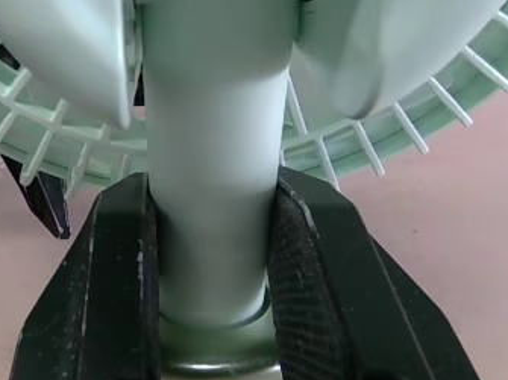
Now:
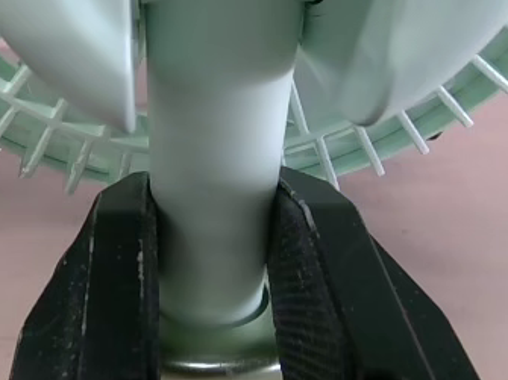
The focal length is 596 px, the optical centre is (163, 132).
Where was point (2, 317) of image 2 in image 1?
[8, 327]
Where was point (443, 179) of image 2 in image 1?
[451, 181]
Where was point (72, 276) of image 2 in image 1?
on the gripper
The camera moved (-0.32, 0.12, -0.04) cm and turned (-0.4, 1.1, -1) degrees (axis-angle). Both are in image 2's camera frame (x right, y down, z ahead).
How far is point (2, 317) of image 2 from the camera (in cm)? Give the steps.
In image 1: (8, 327)
Lens distortion: small
With the camera's turn undone = (8, 327) rotated by (0.4, -1.1, 1) degrees = (-7, 321)
Parallax in x = -7 - 2 = -9 px, too small to triangulate
Estimated depth ≈ 21.2 cm
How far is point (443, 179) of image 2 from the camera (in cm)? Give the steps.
In image 1: (451, 181)
Lens distortion: small
With the camera's turn undone = (451, 181) rotated by (0.4, -1.1, 1) degrees = (436, 181)
Parallax in x = 436 - 443 = -7 px, too small to triangulate
Estimated depth ≈ 27.8 cm
